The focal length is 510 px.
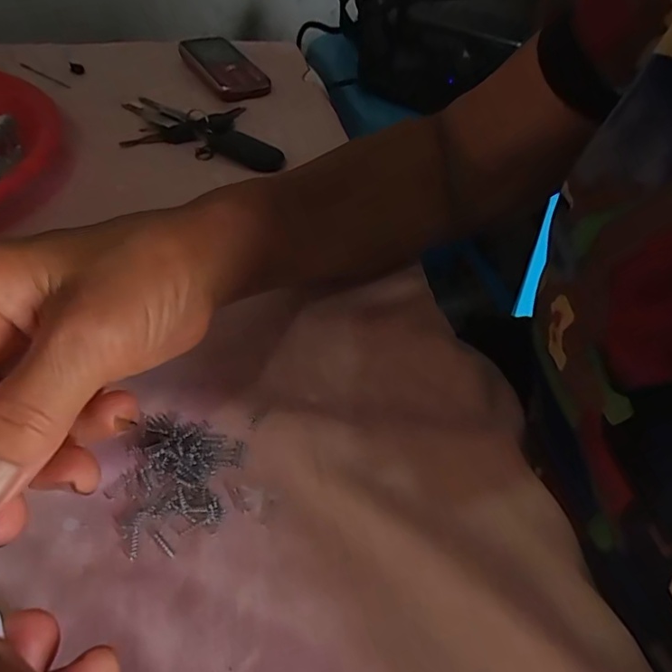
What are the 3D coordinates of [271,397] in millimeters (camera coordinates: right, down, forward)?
(-33, 30, 248)

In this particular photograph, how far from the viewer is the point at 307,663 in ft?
0.594

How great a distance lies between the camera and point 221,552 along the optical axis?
0.202 meters

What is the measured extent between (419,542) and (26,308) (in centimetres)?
16.9

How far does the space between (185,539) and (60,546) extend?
4.9 cm

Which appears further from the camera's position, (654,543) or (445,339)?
(445,339)

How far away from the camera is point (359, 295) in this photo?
1.020ft

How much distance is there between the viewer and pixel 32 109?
0.384 metres

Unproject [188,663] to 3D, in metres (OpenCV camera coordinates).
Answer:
(-0.052, 0.113, 0.175)

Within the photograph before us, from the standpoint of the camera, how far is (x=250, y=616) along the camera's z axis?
0.615ft

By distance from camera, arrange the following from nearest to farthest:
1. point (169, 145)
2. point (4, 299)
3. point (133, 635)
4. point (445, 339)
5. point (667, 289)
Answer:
point (4, 299) < point (133, 635) < point (667, 289) < point (445, 339) < point (169, 145)

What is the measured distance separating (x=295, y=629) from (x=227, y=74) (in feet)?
1.518

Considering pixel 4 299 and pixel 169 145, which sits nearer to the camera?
pixel 4 299

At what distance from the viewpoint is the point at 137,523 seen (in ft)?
0.668

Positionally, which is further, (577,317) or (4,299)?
(577,317)

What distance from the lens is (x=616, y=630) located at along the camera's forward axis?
20.2cm

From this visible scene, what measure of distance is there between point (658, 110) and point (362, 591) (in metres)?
0.226

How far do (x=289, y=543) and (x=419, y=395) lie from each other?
0.096 meters

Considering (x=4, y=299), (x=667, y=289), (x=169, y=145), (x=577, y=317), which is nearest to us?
(x=4, y=299)

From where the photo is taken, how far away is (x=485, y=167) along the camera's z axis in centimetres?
30.8

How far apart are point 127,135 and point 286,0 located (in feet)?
1.705

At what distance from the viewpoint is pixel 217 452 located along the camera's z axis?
228 millimetres

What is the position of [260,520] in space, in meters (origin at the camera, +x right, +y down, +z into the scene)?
(-0.033, 0.076, 0.212)
